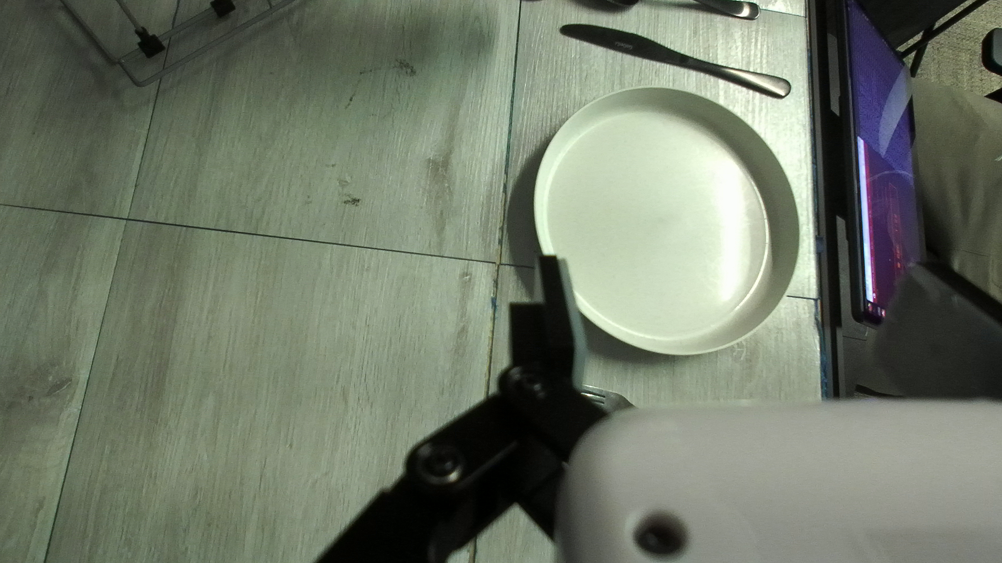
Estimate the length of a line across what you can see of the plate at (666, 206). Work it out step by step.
Real size ≈ 25.2 cm
Opposite edges: (594, 101), (744, 337)
Size in pixels = √((744 - 594)² + (337 - 101)²) = 280 px
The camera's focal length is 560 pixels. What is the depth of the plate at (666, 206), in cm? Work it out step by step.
Distance from the camera = focal length × real size / size in pixels = 560 × 25.2 / 280 = 50.4 cm
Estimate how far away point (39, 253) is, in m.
0.45
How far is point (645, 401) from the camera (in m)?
0.49
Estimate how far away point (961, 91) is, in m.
0.87
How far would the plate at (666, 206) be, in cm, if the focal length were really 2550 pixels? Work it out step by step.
Distance from the camera = focal length × real size / size in pixels = 2550 × 25.2 / 280 = 229.5 cm
